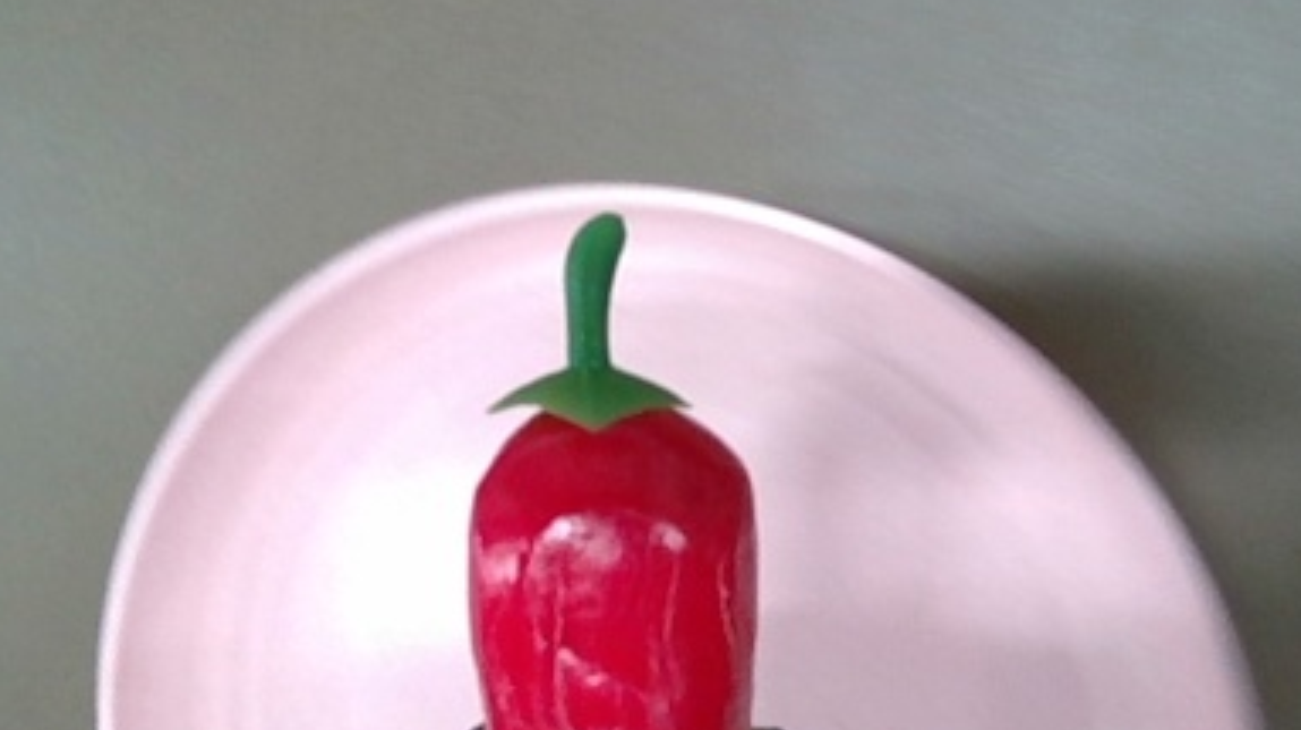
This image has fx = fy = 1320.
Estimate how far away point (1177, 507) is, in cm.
21.5
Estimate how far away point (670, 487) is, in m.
0.123
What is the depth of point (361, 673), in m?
0.245
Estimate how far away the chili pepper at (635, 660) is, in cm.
13.0
